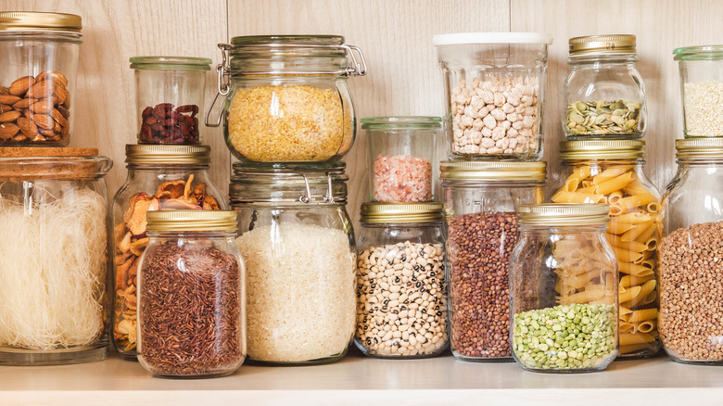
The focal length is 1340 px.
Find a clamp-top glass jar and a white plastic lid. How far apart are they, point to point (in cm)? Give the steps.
Clamp-top glass jar: at (296, 260), depth ≈ 104.7 cm
White plastic lid: at (490, 38), depth ≈ 108.1 cm
Gap across the image ≈ 23.7 cm
Depth gap = 108.1 - 104.7 = 3.4 cm
Straight-line distance = √(gap across the image² + depth gap²) = √(23.7² + 3.4²) = 23.9 cm
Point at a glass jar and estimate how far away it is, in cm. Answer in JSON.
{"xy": [624, 227], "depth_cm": 107.5}
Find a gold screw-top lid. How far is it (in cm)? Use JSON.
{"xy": [492, 171], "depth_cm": 106.7}
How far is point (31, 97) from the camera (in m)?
1.08
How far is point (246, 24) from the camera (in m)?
1.18
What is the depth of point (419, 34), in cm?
117.9
